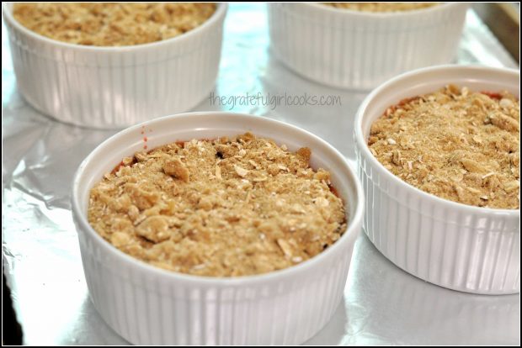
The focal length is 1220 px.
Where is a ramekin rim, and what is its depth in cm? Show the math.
Pixel: (220, 280)
Endpoints: (73, 209), (359, 222)
Size in the image = √((359 - 73)² + (222 - 209)²) = 286 px
Real size ≈ 9.8 cm
Distance from the camera = focal length × real size / size in the image = 1220 × 9.8 / 286 = 41.8 cm
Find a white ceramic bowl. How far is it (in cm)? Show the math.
Pixel: (201, 297)
Endpoints: (80, 244), (348, 264)
Size in the image = √((348 - 80)² + (264 - 244)²) = 269 px
Real size ≈ 9.5 cm
Distance from the camera = focal length × real size / size in the image = 1220 × 9.5 / 269 = 43.1 cm
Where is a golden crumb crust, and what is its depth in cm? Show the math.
Pixel: (219, 206)
Endpoints: (90, 206), (343, 208)
Size in the image = √((343 - 90)² + (208 - 206)²) = 253 px
Real size ≈ 9.4 cm
Distance from the camera = focal length × real size / size in the image = 1220 × 9.4 / 253 = 45.3 cm
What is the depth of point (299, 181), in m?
0.473
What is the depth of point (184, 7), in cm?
60.1
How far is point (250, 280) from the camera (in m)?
0.414
